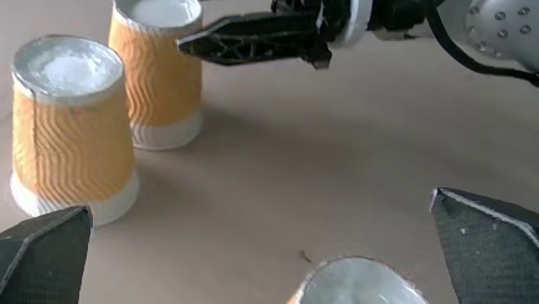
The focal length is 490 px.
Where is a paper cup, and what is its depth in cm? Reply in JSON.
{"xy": [72, 137], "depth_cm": 24.9}
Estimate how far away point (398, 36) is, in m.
0.30
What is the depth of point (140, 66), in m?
0.30
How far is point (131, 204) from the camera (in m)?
0.30
